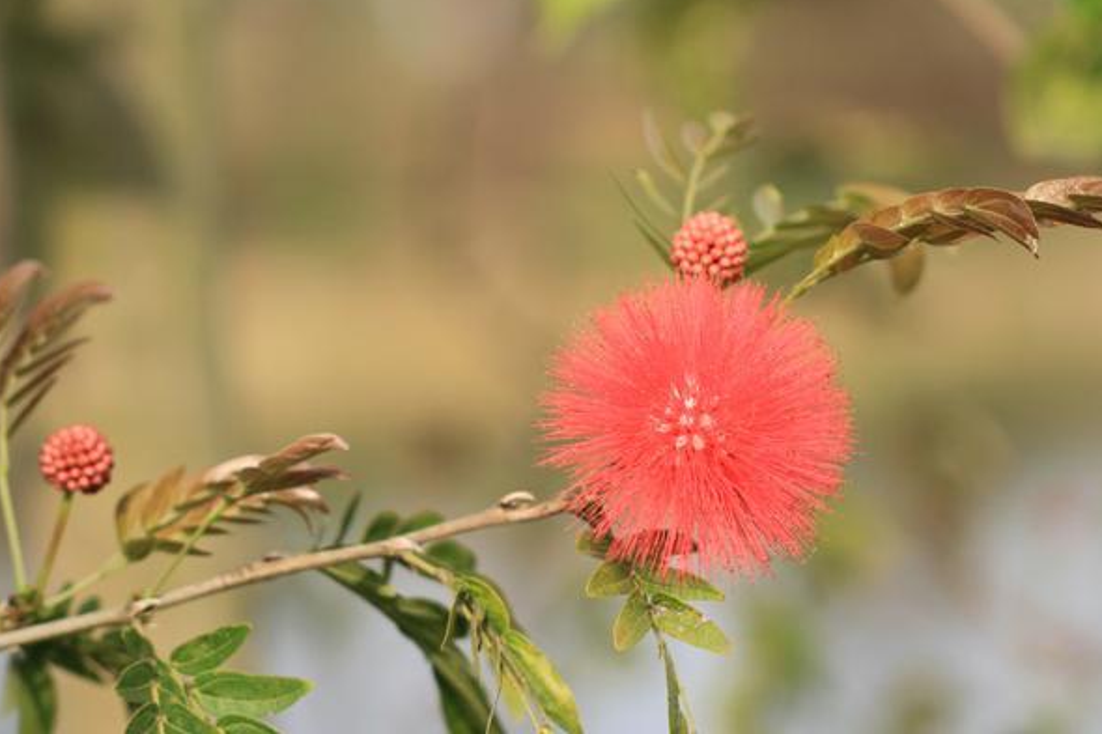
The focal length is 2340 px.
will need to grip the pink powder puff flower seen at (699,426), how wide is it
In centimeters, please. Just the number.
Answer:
5.9
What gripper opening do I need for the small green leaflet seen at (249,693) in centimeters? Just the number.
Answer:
0.8
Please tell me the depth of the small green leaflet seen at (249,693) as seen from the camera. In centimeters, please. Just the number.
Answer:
47.0
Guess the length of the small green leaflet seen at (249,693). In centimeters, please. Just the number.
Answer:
2.3
